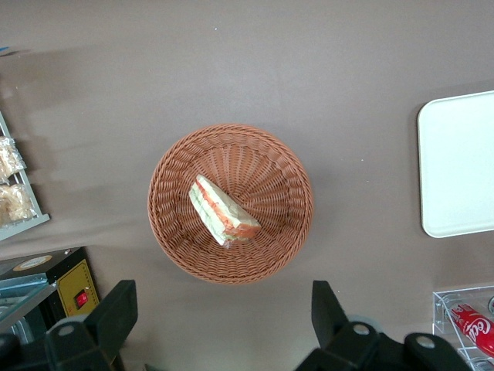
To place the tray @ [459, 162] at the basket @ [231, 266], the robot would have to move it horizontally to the left in the image.
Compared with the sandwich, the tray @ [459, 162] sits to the right in the photo.
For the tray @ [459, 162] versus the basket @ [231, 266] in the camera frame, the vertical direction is up.
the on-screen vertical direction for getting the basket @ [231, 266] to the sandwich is up
